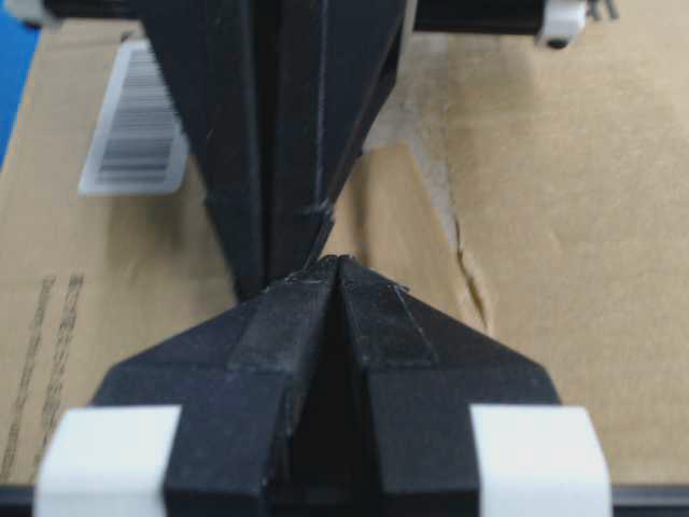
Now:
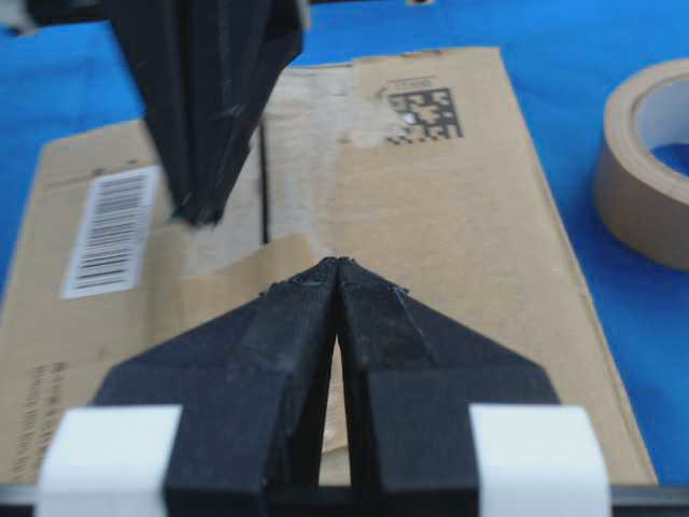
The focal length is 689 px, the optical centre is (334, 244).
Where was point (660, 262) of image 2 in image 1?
out of view
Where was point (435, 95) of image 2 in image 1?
out of view
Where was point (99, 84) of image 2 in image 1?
out of view
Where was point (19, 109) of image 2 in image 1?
out of view
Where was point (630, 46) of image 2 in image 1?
out of view
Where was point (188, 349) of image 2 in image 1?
on the gripper
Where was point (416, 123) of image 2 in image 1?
out of view
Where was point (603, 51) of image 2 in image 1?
out of view
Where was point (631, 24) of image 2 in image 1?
out of view
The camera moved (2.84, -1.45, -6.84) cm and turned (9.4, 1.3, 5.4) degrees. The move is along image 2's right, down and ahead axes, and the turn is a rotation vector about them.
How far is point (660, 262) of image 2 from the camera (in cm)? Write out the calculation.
Same point in image 1: out of view, so can't triangulate
Estimated depth ≈ 34.8 cm
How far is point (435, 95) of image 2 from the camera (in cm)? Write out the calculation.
Same point in image 1: out of view, so can't triangulate
Estimated depth ≈ 28.7 cm
